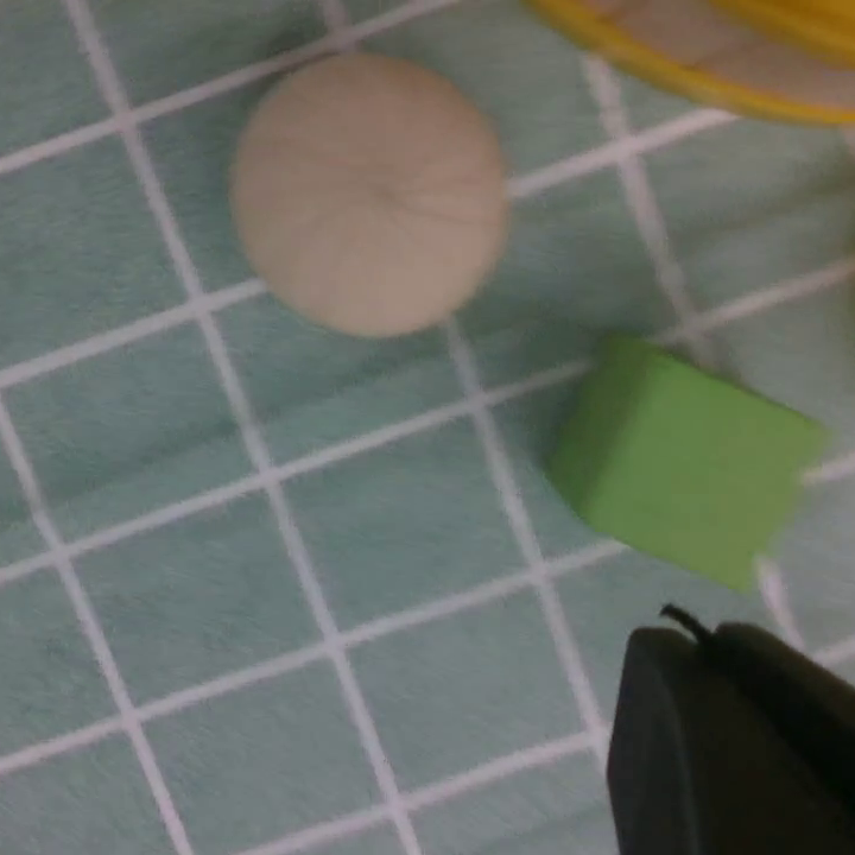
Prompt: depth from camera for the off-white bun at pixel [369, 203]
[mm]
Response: Maybe 204 mm.

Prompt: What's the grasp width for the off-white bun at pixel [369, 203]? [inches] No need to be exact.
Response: 2 in, roughly.

